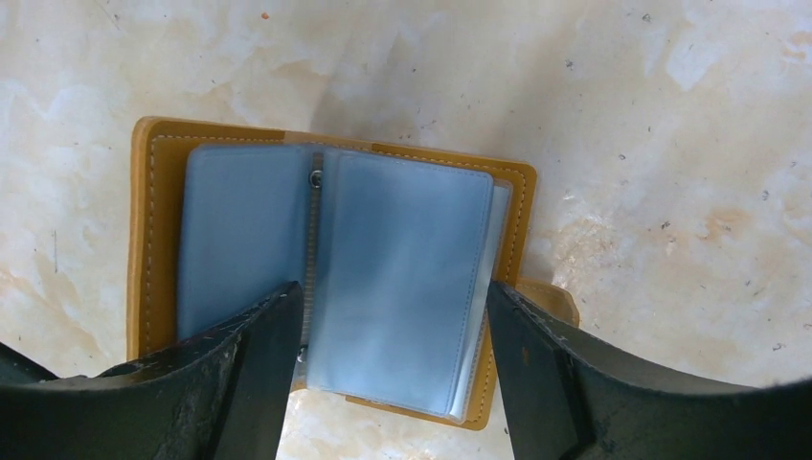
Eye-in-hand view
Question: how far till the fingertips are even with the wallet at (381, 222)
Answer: The approach-axis offset between the TCP and the wallet at (381, 222) is 0.016m.

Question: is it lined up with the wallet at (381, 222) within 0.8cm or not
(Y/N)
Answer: N

